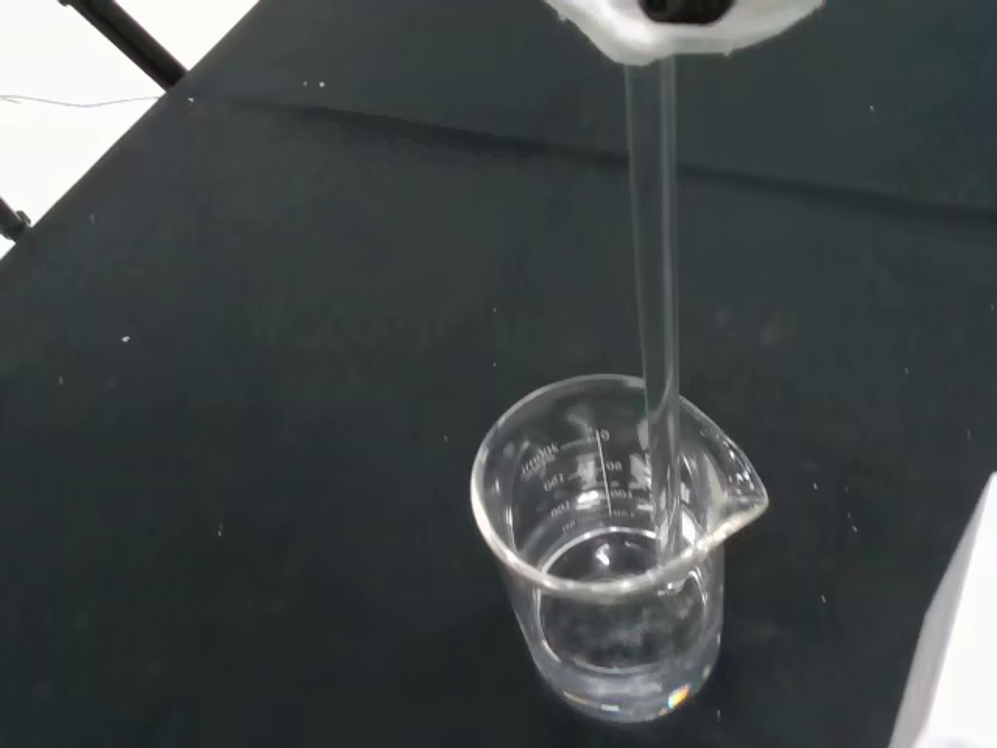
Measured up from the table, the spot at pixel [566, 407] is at 3.5 inches.
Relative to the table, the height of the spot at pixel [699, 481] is 3.0 inches.
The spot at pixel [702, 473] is 3.2 inches above the table.
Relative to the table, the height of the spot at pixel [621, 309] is 0.0 inches.
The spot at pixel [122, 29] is 1.0 inches above the table.
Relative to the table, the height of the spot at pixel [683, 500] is 2.2 inches.
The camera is 12.3 inches above the table.
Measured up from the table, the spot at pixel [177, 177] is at 0.0 inches.
